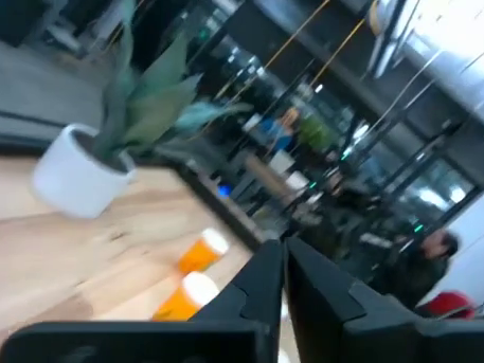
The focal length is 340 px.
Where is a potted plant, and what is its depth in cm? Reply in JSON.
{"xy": [84, 170], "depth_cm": 38.9}
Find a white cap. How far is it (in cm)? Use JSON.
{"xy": [199, 286], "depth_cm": 37.2}
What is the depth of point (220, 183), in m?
2.85
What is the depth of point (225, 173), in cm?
289.2
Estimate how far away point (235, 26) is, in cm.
437.7
